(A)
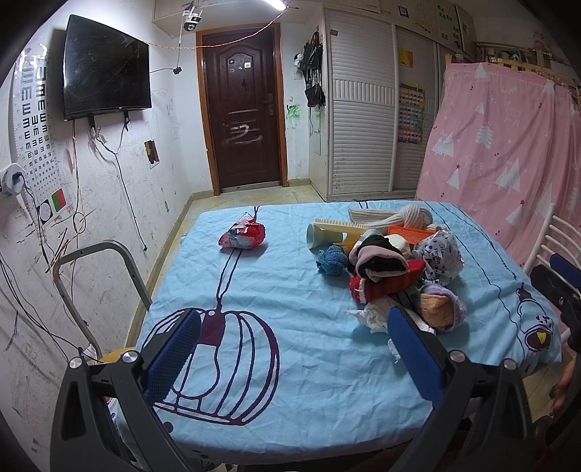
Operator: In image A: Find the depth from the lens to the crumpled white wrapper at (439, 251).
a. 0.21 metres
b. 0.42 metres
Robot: a
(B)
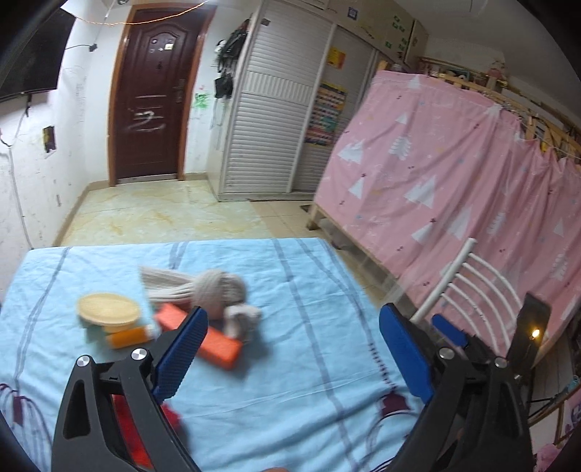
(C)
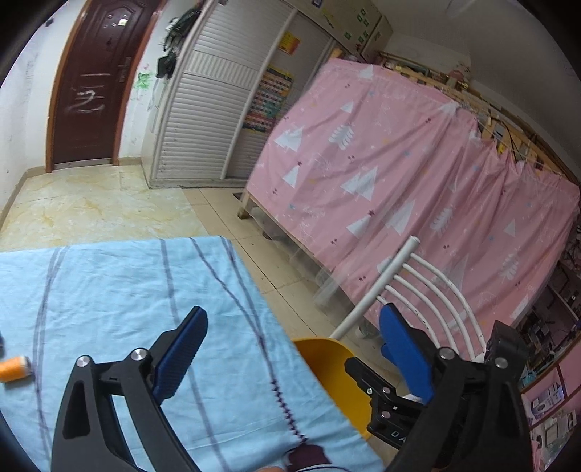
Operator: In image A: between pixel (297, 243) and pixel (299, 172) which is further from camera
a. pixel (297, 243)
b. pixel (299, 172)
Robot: b
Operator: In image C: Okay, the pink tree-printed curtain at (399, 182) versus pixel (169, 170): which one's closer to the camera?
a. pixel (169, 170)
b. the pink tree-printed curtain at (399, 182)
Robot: b
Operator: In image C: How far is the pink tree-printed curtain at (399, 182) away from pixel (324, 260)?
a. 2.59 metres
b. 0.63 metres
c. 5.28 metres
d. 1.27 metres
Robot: b
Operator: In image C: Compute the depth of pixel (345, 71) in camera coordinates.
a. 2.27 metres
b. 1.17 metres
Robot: b
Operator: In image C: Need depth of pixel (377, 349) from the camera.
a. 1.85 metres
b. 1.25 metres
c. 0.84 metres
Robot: b
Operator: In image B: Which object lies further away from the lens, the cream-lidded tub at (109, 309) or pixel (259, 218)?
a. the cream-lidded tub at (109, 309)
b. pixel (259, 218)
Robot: b
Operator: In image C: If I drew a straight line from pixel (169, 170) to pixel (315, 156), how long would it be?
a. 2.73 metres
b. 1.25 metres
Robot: b
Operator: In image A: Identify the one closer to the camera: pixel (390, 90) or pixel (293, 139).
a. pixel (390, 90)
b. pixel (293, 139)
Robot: a
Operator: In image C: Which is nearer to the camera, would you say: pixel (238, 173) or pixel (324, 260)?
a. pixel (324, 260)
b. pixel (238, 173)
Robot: a
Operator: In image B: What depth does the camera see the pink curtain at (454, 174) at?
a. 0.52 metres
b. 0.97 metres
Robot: b
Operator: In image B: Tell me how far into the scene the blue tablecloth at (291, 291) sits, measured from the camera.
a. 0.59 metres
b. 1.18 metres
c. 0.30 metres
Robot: c
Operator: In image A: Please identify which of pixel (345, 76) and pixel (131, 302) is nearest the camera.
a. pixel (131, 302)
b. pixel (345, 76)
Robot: a
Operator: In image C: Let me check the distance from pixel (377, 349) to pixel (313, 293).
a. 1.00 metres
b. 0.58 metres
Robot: b
